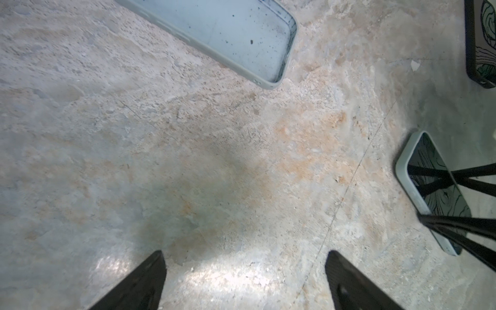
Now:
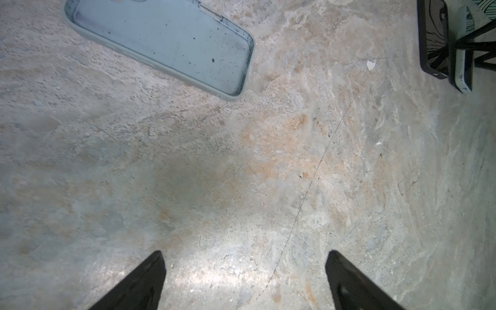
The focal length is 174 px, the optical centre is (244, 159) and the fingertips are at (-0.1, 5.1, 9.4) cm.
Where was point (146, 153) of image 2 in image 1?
[173, 137]
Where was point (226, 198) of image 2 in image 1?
[256, 197]
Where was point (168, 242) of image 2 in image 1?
[190, 241]
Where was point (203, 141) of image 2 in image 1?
[235, 130]
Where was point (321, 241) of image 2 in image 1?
[355, 256]
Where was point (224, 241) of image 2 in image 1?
[251, 246]
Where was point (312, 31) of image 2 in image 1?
[355, 22]
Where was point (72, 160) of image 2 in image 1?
[93, 137]
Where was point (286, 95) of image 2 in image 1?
[326, 89]
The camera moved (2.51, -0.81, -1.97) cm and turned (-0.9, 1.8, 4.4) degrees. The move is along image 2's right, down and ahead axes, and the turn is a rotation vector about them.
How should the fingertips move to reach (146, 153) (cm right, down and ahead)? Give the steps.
Match in image 1: (173, 137)
Lens distortion: small
Corrected for the turn = (173, 137) rotated by (0.9, -1.8, -4.4) degrees = (165, 140)
Parallax in x = 165 - 146 = 19 px
Pixels from centre = 165 - 244 = -79 px
Depth = (focal length · move right - pixels from centre · move ahead) / parallax = (174 · 2.51 - (-79) · (-1.97)) / 19 = (436.74 - 155.63) / 19 = 281.11 / 19 = 14.8 cm
Right of the camera = (x - centre x) · depth / focal length = (146 - 244) · 14.8 / 174 = -8.3 cm
Down from the camera = (y - centre y) · depth / focal length = (153 - 159) · 14.8 / 174 = -0.5 cm
Offset = (right, down, depth) - fingertips = (-8.3, -0.5, 14.8) - (-0.1, 5.1, 9.4) = (-8.2, -5.6, 5.4) cm
If I closed now, would that point be between the fingertips? no
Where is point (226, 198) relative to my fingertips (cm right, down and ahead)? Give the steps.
Match in image 1: (256, 197)
Lens distortion: small
Corrected for the turn = (256, 197) rotated by (0.9, -1.8, -4.4) degrees = (253, 193)
Parallax in x = 253 - 226 = 27 px
Pixels from centre = 253 - 244 = 9 px
Depth = (focal length · move right - pixels from centre · move ahead) / parallax = (174 · 2.51 - 9 · (-1.97)) / 27 = (436.74 - (-17.73)) / 27 = 454.47 / 27 = 16.8 cm
Right of the camera ≈ -1.7 cm
Down from the camera ≈ 3.5 cm
Offset = (right, down, depth) - fingertips = (-1.7, 3.5, 16.8) - (-0.1, 5.1, 9.4) = (-1.6, -1.6, 7.4) cm
If I closed now, would that point be between the fingertips? no
